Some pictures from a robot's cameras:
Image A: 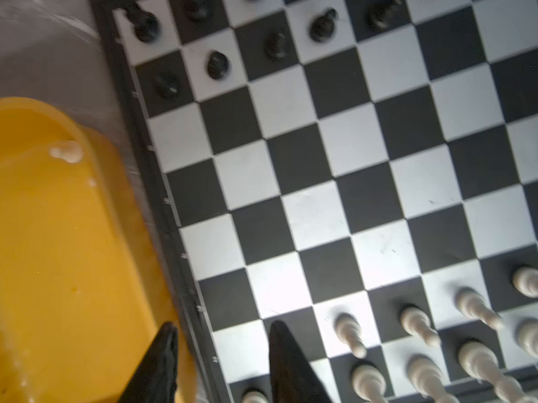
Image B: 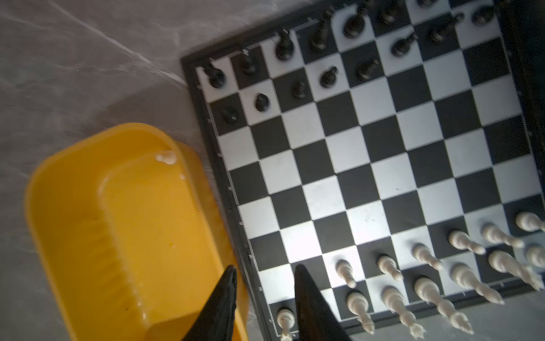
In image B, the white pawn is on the right.
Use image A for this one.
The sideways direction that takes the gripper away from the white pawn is left.
